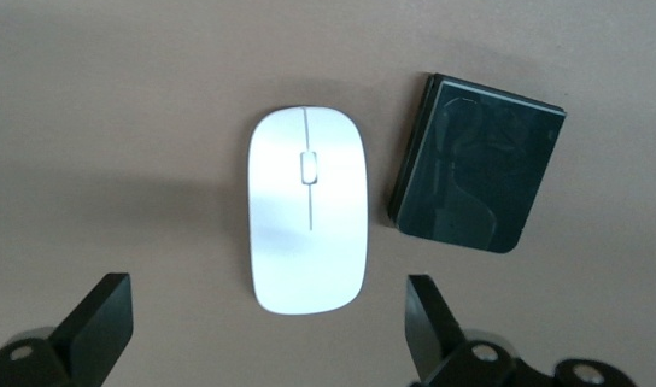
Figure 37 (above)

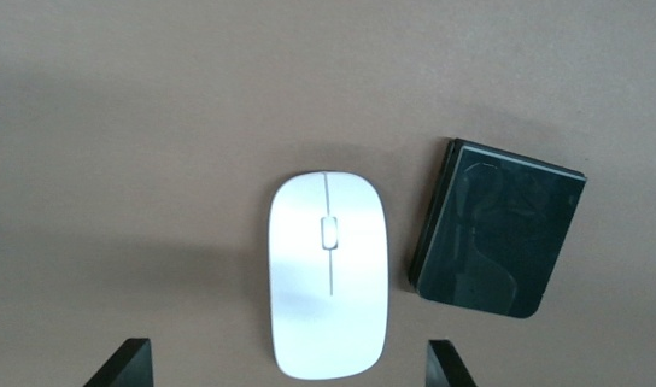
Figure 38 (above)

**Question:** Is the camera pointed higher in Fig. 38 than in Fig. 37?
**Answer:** Yes.

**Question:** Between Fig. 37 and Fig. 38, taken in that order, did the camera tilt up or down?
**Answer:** Up.

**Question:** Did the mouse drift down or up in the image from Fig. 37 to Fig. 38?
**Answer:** Down.

